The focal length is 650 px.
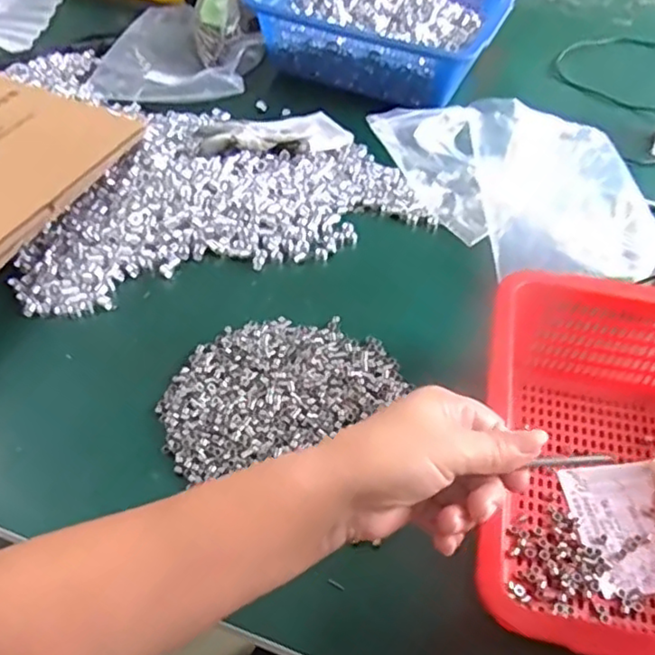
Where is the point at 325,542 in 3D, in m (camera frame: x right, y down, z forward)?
(-0.001, 0.112, 0.324)

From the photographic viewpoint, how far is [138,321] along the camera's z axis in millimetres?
636

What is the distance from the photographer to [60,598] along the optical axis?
288mm

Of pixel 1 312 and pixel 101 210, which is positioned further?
pixel 101 210

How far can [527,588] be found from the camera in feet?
1.469

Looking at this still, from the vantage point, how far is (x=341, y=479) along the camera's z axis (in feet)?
1.015

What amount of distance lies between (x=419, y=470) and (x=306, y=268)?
0.405 meters

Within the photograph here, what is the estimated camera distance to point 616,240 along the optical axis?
71.0cm

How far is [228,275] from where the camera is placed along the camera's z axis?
0.679 m

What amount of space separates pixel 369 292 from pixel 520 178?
8.67 inches

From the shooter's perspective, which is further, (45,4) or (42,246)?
(45,4)

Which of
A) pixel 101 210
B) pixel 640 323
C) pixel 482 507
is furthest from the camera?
pixel 101 210

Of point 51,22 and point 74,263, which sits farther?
point 51,22

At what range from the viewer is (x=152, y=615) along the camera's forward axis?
30.4 cm

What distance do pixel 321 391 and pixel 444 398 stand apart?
22.4cm

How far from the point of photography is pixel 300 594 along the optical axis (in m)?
0.469

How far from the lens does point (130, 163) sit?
74.9 centimetres

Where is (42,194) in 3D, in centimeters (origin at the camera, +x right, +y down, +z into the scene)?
(-28.7, -13.1, 67.7)

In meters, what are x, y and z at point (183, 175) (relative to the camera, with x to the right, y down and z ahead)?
(-0.157, -0.162, 0.737)

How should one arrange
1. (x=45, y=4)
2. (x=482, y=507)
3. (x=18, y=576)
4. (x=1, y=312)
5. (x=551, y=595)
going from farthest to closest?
1. (x=45, y=4)
2. (x=1, y=312)
3. (x=551, y=595)
4. (x=482, y=507)
5. (x=18, y=576)

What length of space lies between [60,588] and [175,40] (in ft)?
2.763

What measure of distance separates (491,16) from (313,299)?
1.523ft

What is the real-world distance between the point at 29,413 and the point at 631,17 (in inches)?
41.97
